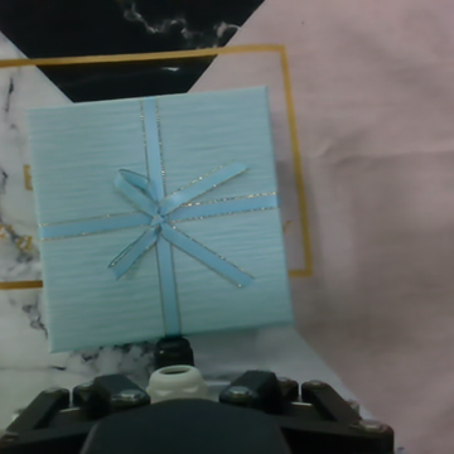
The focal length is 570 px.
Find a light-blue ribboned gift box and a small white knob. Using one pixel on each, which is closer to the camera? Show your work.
Light-blue ribboned gift box: pixel (153, 165), depth ~ 35.3 cm
Small white knob: pixel (174, 382), depth ~ 25.8 cm
Compare the depths: 25.8 < 35.3
Closer: small white knob
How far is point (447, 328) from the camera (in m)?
0.433
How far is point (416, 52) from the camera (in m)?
0.436
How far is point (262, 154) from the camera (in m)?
0.357
